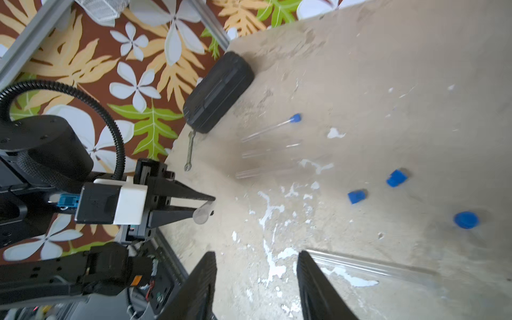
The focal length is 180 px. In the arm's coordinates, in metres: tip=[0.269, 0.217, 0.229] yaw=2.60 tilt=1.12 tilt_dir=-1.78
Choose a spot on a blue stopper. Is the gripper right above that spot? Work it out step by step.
Blue stopper: pixel (466, 220)
Going straight down, the gripper lands at: (342, 273)
Offset right in the picture ≈ 0.140 m
Offset up in the picture ≈ 0.045 m
Picture right, in the arm's axes = (cos(yaw), sin(yaw)) = (cos(2.60), sin(2.60)) = (-0.857, 0.516)
Picture up, in the arm's axes = (-sin(yaw), cos(yaw)) = (-0.516, -0.857)
Move = offset right × picture right + offset up × picture up = 0.140 × (-0.857, 0.516) + 0.045 × (-0.516, -0.857) = (-0.143, 0.034) m
New position = tip + move = (0.269, 0.217) + (-0.143, 0.034) = (0.126, 0.251) m
Distance to move = √((-0.143)² + 0.034²) = 0.147 m
Lined up (within 0.02 m)? 0.147 ≥ 0.02, so no
